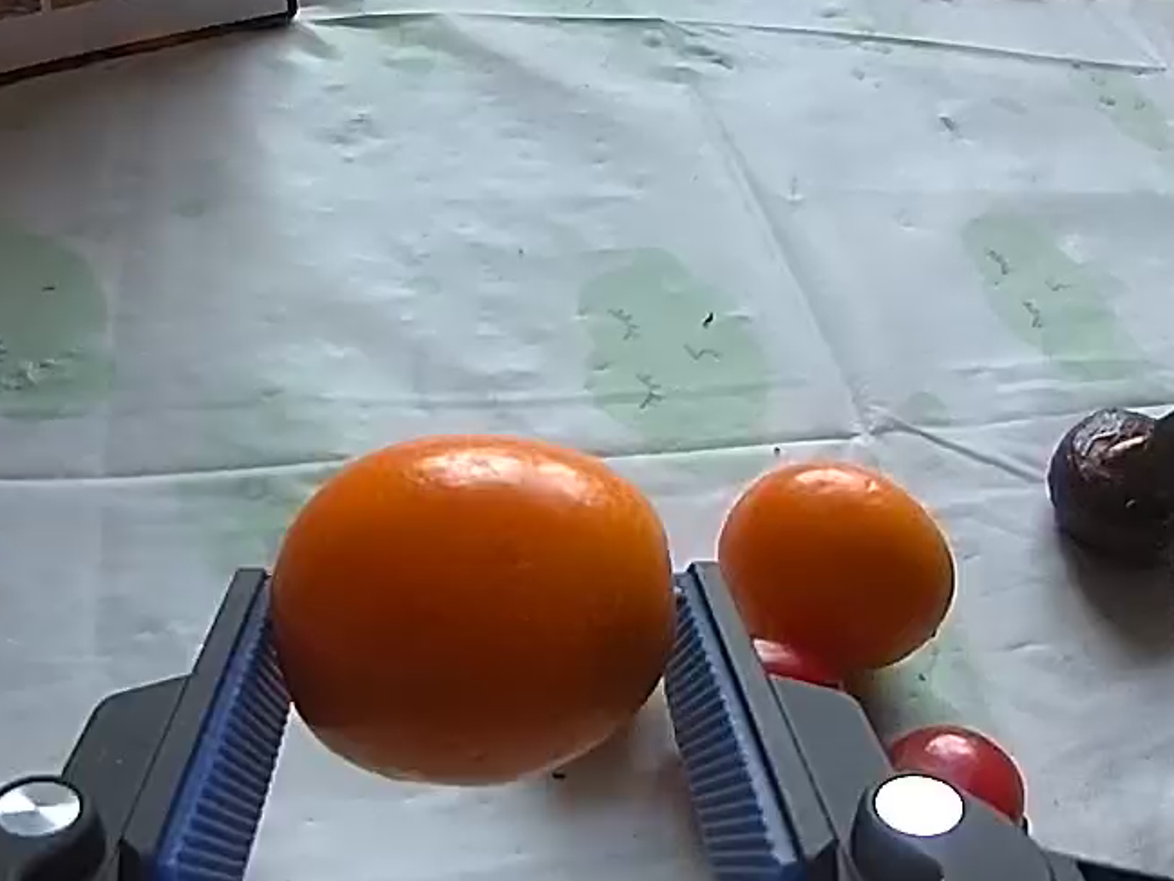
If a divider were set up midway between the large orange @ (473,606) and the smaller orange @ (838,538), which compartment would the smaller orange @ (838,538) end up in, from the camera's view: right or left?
Right
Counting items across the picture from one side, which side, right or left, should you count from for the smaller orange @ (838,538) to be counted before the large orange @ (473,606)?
Right
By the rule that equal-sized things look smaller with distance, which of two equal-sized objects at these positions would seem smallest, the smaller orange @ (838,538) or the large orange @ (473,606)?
The smaller orange
